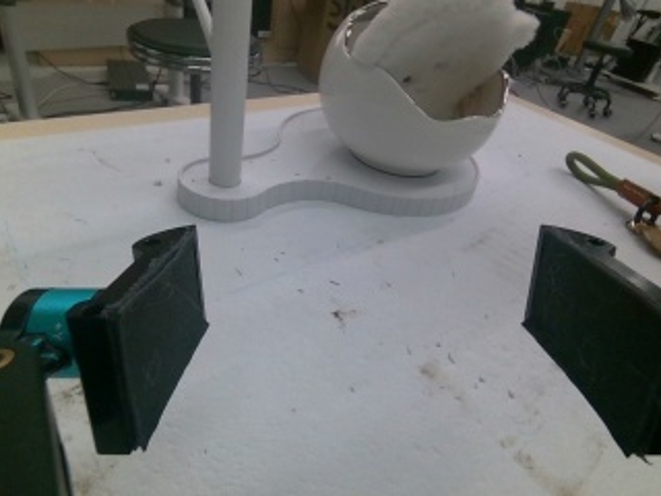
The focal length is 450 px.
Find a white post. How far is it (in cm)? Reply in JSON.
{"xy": [230, 40], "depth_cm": 23.7}
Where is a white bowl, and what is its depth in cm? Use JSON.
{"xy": [407, 143], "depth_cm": 29.8}
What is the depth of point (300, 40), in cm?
269.6
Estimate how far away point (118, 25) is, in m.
1.673
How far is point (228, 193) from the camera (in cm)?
27.9
